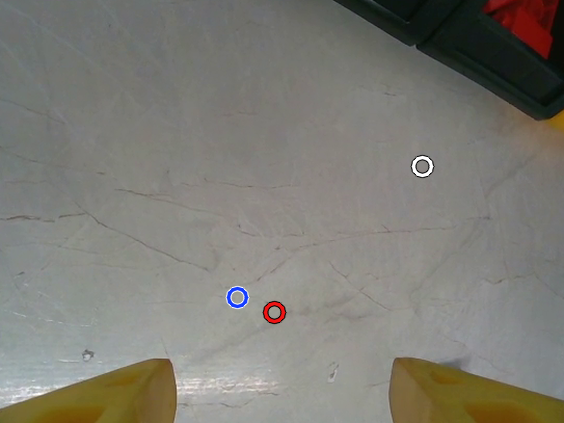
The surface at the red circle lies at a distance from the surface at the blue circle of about 2.4 centimeters.
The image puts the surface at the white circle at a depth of 25.6 centimeters.
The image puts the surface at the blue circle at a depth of 20.3 centimeters.
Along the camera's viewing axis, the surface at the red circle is 21.4 centimeters out.
